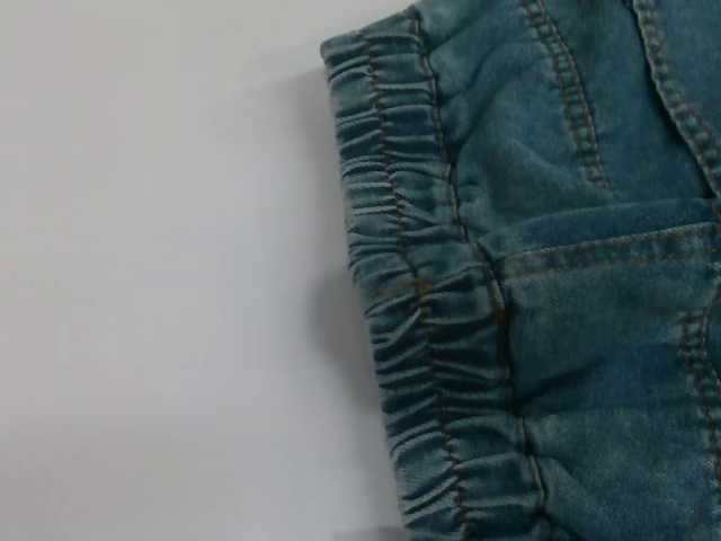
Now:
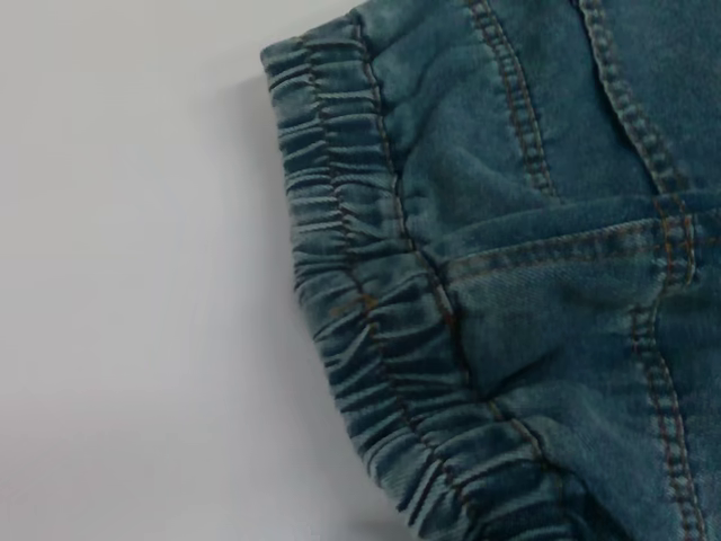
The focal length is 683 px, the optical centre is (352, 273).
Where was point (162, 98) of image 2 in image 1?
[222, 87]
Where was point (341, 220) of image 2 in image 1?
[396, 204]
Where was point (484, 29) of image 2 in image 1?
[539, 28]
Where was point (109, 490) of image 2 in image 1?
[164, 458]
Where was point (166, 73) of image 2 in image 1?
[226, 64]
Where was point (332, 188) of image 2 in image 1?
[387, 175]
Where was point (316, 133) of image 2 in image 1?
[372, 122]
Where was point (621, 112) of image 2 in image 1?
[673, 110]
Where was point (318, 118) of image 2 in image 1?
[375, 108]
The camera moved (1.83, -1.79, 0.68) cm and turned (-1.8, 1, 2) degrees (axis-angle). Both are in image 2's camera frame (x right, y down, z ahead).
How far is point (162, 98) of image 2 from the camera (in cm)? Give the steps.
Match in image 1: (222, 87)
Lens distortion: small
With the camera's turn undone = (222, 87) rotated by (1.8, -1, -2) degrees = (201, 68)
Shift in x = 201 - 162 = 39 px
Pixels from centre = 201 - 352 = -151 px
Depth = (focal length * move right - pixels from centre * move ahead) / shift = (683 * 1.83 - (-151) * 0.68) / 39 = (1249.89 - (-102.68)) / 39 = 1352.57 / 39 = 34.7 cm
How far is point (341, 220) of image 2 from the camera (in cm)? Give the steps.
Match in image 1: (396, 204)
Lens distortion: small
With the camera's turn undone = (396, 204) rotated by (1.8, -1, -2) degrees = (381, 181)
Shift in x = 381 - 341 = 40 px
Pixels from centre = 381 - 352 = 29 px
Depth = (focal length * move right - pixels from centre * move ahead) / shift = (683 * 1.83 - 29 * 0.68) / 40 = (1249.89 - 19.72) / 40 = 1230.17 / 40 = 30.8 cm
